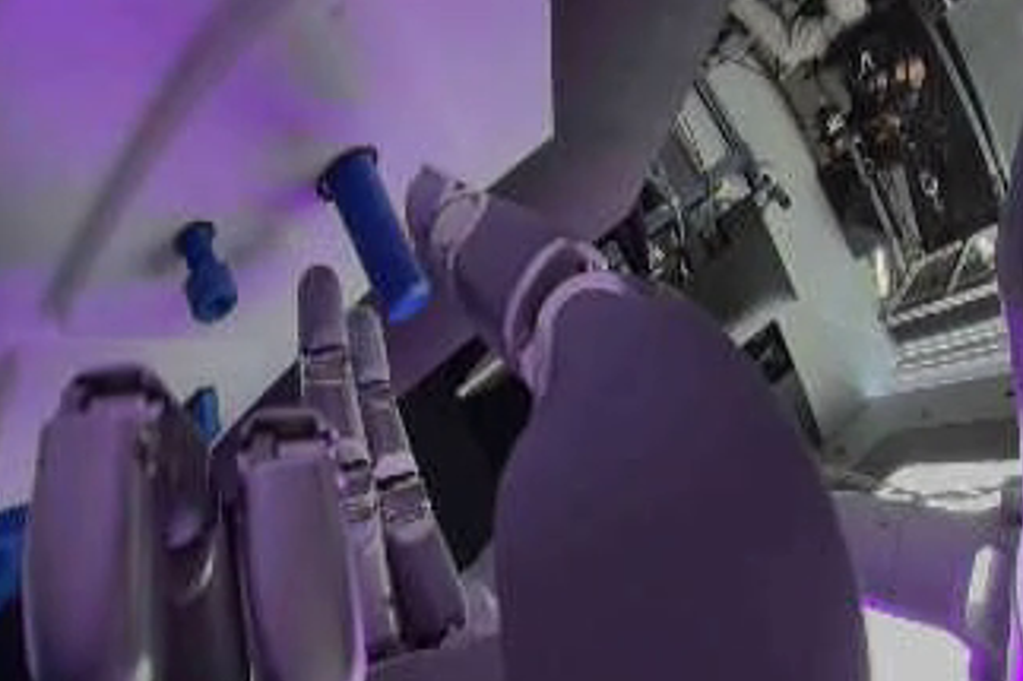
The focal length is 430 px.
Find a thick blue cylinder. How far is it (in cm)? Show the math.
Pixel: (349, 182)
Endpoints: (339, 157), (417, 312)
Span in pixels = √((417 − 339)² + (312 − 157)²) = 174 px
True span ≈ 4.6 cm
Distance from the camera = focal length × true span / span in pixels = 430 × 4.6 / 174 = 11.4 cm
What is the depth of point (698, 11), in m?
0.179
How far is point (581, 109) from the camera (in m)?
0.213
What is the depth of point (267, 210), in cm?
11.7
